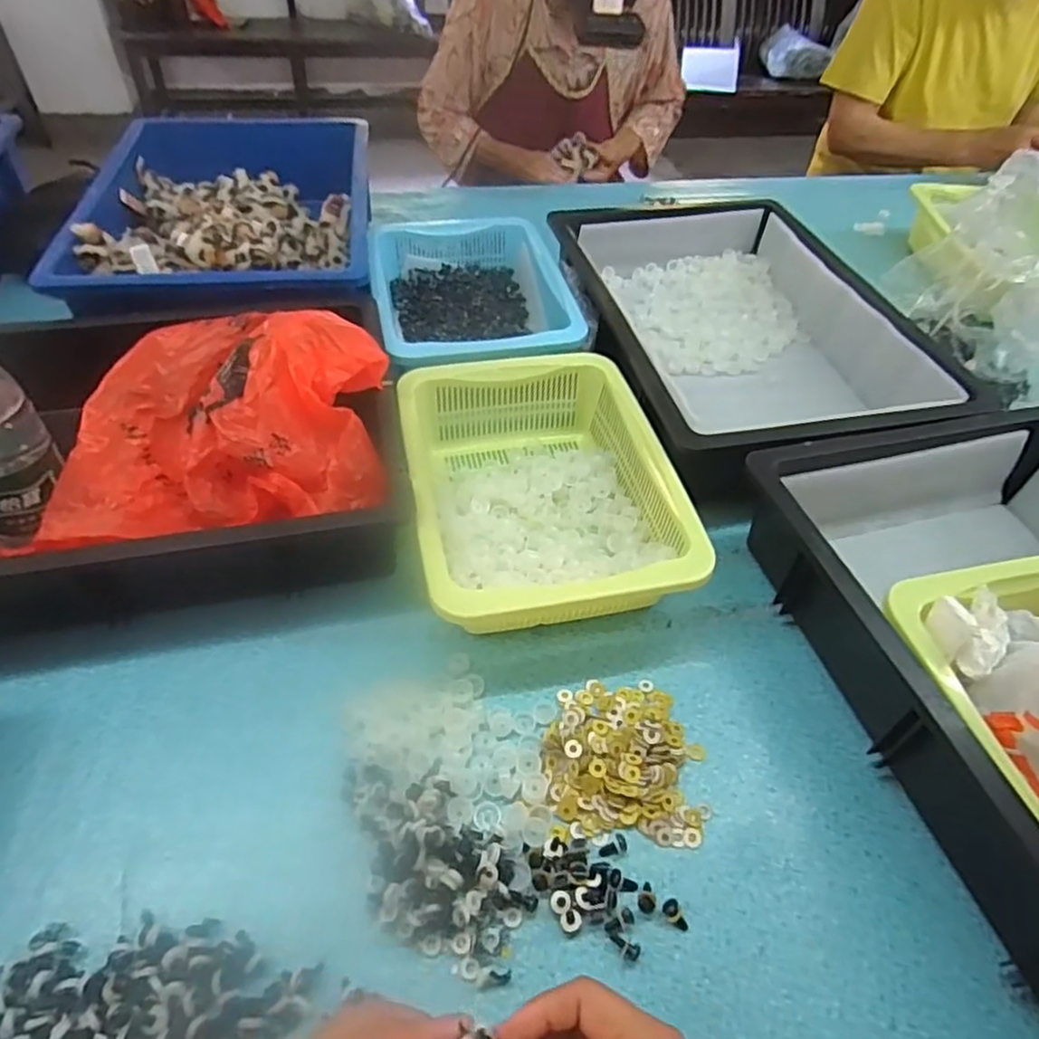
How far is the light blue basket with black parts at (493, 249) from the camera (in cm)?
77.4
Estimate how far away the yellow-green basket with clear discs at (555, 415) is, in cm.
57.4
